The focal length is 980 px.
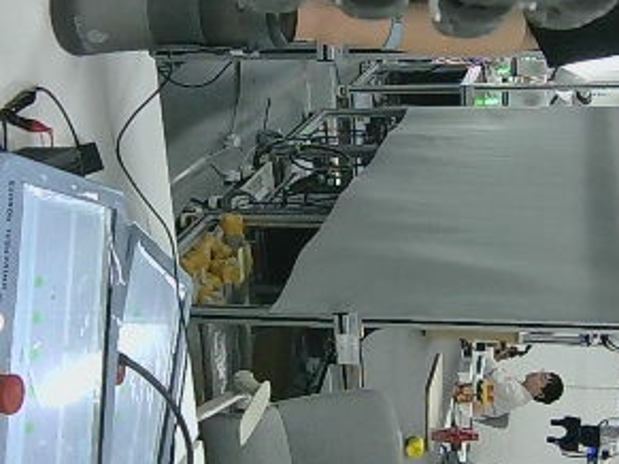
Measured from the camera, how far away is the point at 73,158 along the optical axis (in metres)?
0.91

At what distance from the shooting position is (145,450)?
1.02 metres

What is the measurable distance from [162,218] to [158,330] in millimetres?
258

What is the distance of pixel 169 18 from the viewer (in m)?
0.98

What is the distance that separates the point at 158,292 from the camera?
102.2 cm

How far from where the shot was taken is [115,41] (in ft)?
3.26

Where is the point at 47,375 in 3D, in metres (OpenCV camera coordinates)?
(-0.206, 0.114, 0.795)

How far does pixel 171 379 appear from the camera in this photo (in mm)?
1063

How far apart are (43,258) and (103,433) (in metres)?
0.20

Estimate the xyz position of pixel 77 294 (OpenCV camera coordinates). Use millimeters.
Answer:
(-193, 52, 838)

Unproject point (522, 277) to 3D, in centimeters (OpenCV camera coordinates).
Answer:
(52.8, 11.4, 241.1)

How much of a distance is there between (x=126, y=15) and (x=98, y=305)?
0.971ft

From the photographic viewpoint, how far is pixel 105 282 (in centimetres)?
88.6

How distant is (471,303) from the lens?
90.37 inches

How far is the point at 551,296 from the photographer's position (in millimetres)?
2338
